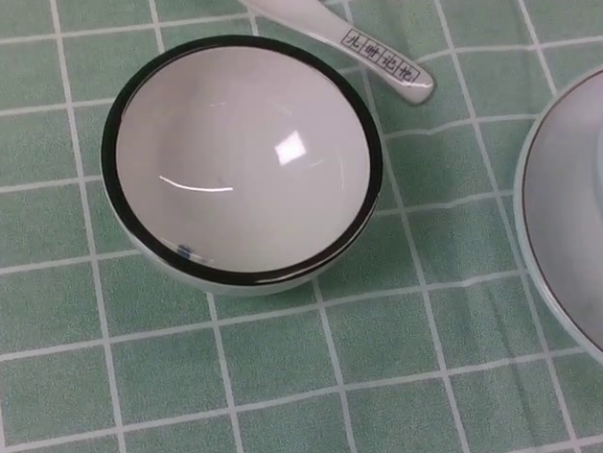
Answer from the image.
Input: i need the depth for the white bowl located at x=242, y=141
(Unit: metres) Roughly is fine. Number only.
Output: 0.38
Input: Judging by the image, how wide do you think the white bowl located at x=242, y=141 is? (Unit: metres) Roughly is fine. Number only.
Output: 0.11
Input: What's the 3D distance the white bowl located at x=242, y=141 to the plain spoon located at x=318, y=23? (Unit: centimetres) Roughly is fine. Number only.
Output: 9
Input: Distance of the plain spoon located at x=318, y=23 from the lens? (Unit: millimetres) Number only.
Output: 428
